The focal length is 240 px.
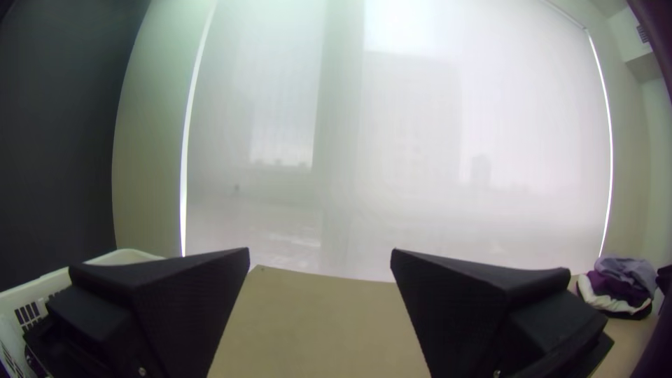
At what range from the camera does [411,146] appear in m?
0.638

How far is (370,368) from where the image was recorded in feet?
0.801

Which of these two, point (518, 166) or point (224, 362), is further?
point (518, 166)

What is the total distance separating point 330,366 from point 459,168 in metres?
0.617

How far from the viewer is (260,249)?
73.4 centimetres

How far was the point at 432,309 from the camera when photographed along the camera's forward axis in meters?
0.071

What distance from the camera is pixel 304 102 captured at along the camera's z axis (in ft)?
2.206

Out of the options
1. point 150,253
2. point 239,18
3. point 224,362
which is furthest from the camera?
point 150,253

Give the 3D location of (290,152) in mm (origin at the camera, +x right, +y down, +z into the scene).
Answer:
(-82, -118, 692)

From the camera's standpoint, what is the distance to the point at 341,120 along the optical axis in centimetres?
66.1

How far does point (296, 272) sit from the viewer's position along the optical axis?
52.6 cm

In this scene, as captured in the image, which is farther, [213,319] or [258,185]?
[258,185]

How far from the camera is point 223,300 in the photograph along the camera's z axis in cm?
8.1

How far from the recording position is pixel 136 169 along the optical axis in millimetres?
822

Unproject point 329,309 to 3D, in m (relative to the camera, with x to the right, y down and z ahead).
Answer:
(0.018, 0.203, 0.390)

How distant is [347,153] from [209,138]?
0.454 meters

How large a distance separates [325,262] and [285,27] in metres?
0.767

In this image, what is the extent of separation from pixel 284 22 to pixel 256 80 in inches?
9.18

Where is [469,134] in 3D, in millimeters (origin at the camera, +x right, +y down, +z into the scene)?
(448, -175, 606)

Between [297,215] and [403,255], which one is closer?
[403,255]

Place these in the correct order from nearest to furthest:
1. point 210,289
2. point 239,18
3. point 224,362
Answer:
point 210,289 < point 224,362 < point 239,18

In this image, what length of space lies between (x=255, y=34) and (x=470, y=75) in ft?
2.371

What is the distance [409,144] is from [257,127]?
0.449 metres
